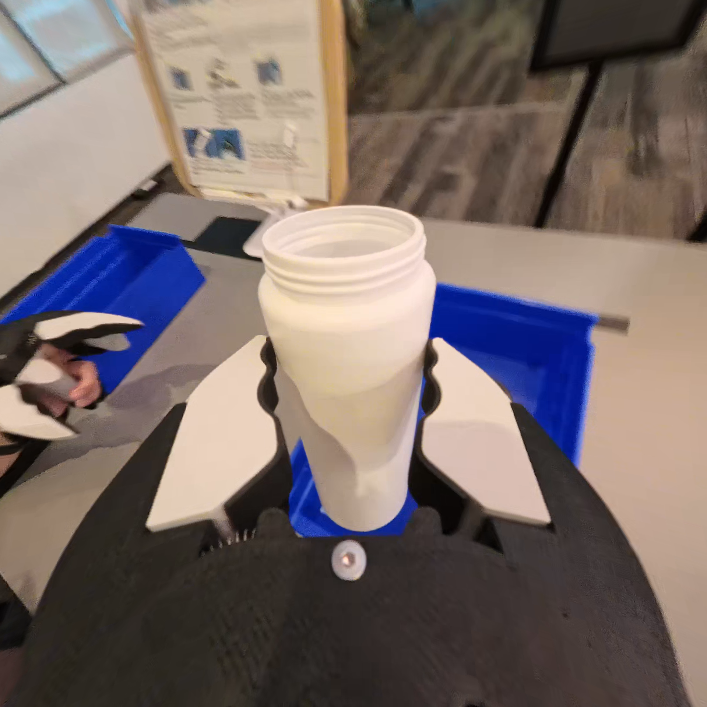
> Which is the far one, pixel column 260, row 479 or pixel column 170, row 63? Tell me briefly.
Looks like pixel column 170, row 63.
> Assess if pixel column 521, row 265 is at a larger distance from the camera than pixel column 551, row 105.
no
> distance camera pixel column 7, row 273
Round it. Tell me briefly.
Looks like 212 cm.
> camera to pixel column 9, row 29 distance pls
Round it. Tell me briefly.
191 cm from the camera.
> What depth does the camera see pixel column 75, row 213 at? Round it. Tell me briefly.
Close to 236 cm.
